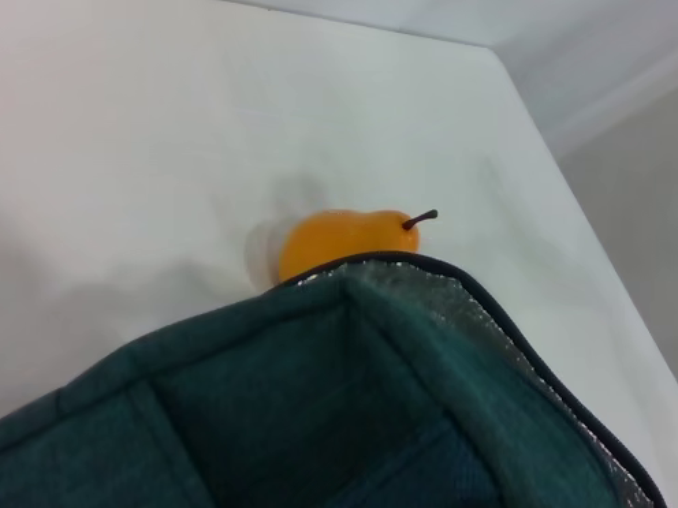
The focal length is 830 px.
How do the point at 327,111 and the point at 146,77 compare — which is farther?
the point at 327,111

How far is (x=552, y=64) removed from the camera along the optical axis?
1016mm

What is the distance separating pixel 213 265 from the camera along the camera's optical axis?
43.4 cm

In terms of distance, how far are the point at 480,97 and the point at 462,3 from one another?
102 mm

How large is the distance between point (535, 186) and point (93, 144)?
1.635 feet

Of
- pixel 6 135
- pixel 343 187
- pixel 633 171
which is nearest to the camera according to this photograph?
pixel 6 135

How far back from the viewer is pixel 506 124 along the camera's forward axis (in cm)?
82.1

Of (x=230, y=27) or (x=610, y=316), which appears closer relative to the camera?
(x=230, y=27)

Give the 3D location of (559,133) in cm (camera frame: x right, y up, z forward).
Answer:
(36.3, 19.9, 137.0)

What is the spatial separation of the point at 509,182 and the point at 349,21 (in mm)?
214

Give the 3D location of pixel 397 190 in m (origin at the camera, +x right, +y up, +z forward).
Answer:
(0.042, 0.046, 0.606)

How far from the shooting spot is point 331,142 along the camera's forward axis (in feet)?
1.87

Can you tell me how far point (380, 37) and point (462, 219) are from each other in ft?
0.56

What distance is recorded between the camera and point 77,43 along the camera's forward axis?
1.420 ft

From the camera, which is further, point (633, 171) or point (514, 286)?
point (633, 171)

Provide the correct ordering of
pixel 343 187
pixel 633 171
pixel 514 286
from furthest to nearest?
pixel 633 171 > pixel 514 286 > pixel 343 187

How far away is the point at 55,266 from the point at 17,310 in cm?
2.9

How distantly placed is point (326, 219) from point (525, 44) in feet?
1.80

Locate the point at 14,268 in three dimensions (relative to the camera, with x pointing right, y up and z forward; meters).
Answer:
(-0.133, -0.006, 0.348)

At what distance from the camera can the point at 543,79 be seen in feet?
3.46

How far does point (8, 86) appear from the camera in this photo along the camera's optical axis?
38.8cm

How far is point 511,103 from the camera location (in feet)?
2.81

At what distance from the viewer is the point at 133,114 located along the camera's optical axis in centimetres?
44.0
